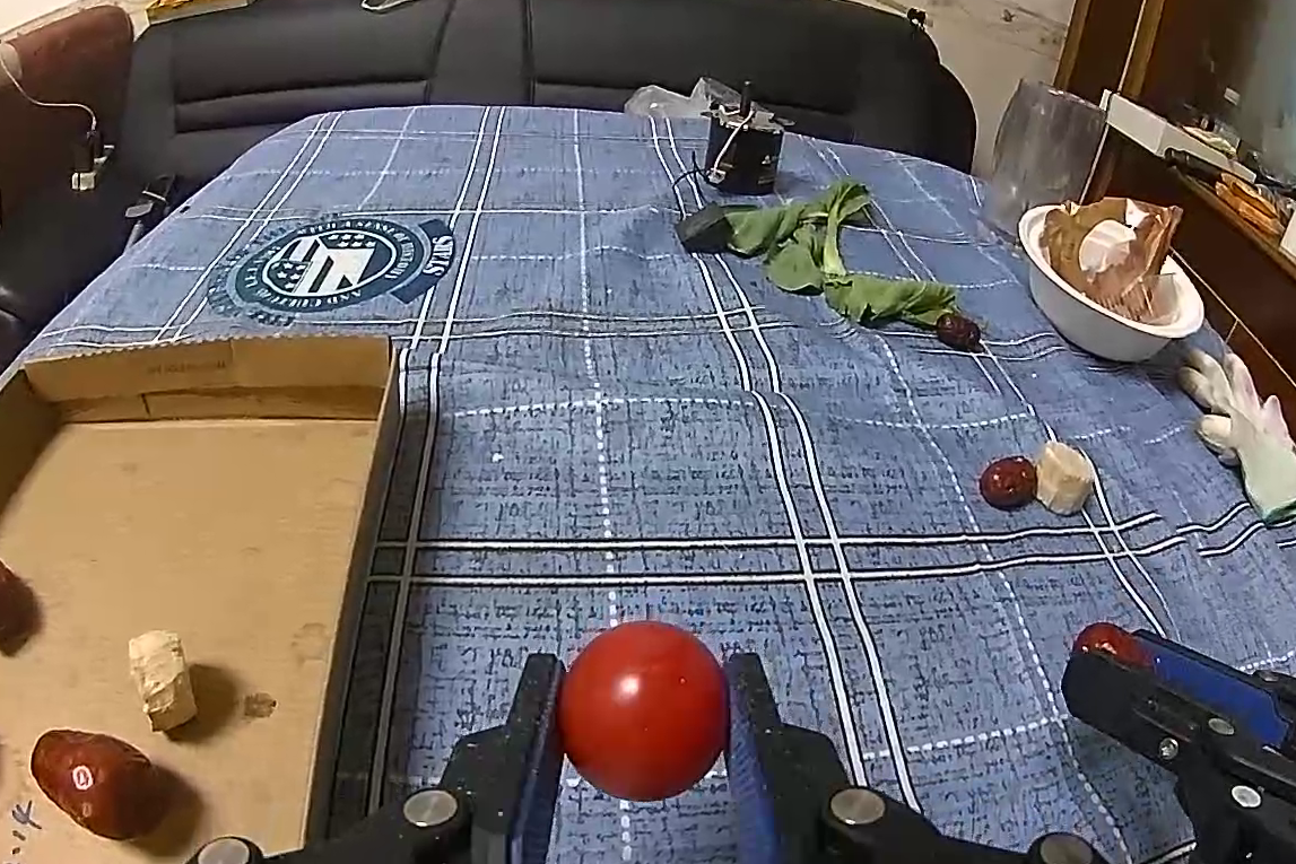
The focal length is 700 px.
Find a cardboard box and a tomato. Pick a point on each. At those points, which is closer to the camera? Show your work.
Cardboard box: pixel (377, 455), depth ≈ 22.0 cm
Tomato: pixel (644, 724), depth ≈ 10.2 cm
Depths: 10.2 < 22.0
Closer to the camera: tomato
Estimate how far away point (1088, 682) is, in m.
0.14
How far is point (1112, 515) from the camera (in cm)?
28.2
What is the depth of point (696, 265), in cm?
39.0
